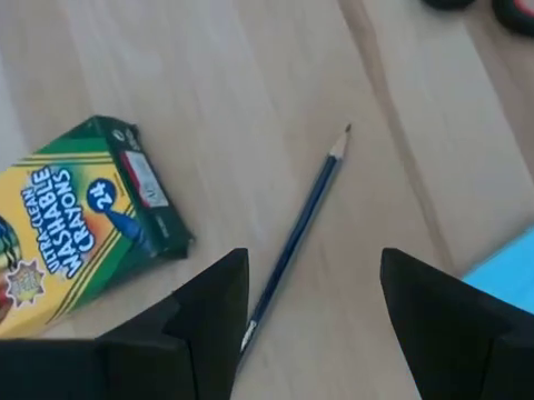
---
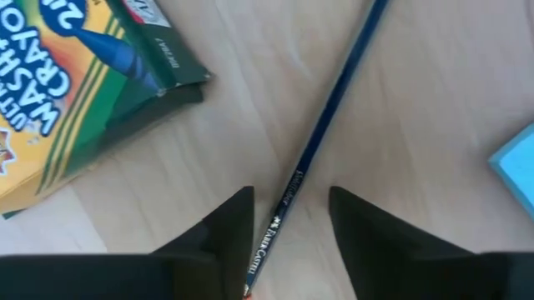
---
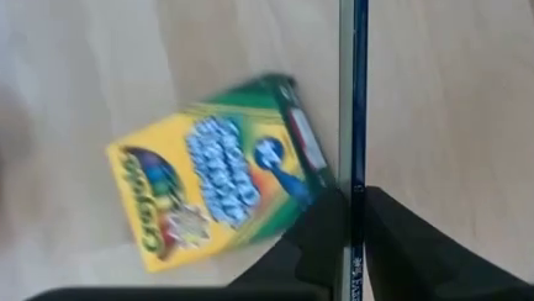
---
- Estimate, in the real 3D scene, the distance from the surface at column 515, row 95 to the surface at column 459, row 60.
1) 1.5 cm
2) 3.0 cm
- 2
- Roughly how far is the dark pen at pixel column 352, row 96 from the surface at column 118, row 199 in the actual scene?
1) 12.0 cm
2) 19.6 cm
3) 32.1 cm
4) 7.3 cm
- 2
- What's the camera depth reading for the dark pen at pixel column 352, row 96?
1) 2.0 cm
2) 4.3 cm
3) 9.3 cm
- 3
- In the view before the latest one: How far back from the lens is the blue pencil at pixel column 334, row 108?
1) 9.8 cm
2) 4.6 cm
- 1
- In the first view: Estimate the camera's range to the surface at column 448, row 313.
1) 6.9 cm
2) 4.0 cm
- 1
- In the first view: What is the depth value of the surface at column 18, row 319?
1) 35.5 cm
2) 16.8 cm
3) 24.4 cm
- 2
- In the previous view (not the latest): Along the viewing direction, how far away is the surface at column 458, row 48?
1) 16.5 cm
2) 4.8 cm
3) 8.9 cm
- 3
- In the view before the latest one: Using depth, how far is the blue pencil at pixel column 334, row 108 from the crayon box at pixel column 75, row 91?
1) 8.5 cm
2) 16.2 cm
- 1
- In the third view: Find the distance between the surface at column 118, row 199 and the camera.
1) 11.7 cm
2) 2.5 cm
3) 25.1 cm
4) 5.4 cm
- 3
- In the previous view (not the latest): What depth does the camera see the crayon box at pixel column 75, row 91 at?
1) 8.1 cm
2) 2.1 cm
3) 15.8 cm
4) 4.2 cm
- 1
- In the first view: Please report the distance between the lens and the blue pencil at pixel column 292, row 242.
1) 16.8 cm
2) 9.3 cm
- 1
